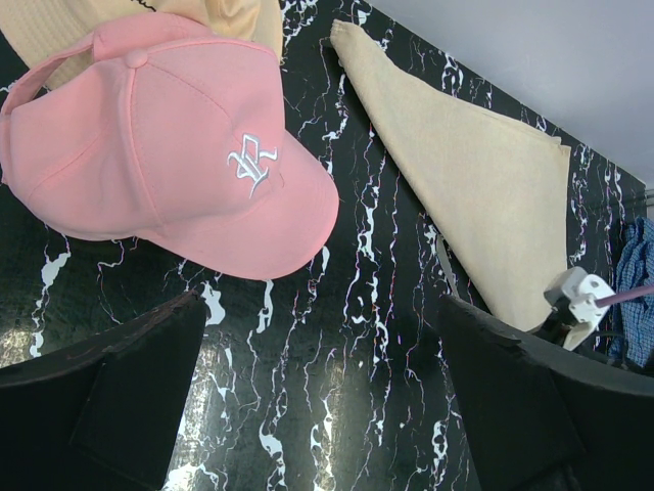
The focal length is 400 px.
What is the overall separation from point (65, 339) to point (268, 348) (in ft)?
0.546

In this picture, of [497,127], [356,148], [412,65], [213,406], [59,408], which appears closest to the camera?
[59,408]

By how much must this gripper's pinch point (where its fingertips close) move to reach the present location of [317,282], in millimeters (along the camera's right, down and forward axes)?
(-10, 16, 269)

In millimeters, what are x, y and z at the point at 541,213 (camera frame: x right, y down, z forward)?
(340, -57, 633)

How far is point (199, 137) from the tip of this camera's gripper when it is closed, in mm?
165

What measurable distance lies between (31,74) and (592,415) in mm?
376

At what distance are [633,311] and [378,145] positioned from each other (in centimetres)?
58.1

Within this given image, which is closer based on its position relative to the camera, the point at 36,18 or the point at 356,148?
the point at 36,18

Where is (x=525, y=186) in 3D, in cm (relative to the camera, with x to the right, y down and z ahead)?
(31.0, -9.8, 62.2)

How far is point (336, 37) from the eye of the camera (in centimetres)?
45.0

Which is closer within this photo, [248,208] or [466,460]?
[248,208]

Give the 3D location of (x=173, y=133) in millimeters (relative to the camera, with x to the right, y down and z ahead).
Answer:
(-99, -74, 254)

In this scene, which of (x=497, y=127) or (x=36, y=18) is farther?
(x=497, y=127)

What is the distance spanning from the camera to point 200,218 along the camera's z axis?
30.4 centimetres

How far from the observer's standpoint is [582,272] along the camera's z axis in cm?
37.0

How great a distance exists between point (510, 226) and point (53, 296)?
565 mm

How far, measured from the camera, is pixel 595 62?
0.554 metres

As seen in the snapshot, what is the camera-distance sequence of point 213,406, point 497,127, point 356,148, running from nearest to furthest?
point 213,406 → point 356,148 → point 497,127

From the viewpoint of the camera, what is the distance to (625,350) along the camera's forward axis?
67.3 cm

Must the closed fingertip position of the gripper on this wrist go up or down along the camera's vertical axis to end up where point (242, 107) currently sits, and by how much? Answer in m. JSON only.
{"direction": "up", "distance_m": 0.117}

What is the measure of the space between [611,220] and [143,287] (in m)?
0.821

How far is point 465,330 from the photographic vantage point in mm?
123

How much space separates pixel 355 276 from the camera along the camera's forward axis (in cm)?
44.3

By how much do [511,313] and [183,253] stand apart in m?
0.451

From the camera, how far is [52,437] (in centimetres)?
6.4

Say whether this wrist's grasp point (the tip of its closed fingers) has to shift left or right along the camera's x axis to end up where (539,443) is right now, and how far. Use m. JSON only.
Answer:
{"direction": "right", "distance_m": 0.045}

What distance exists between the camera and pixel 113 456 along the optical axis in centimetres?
8.3
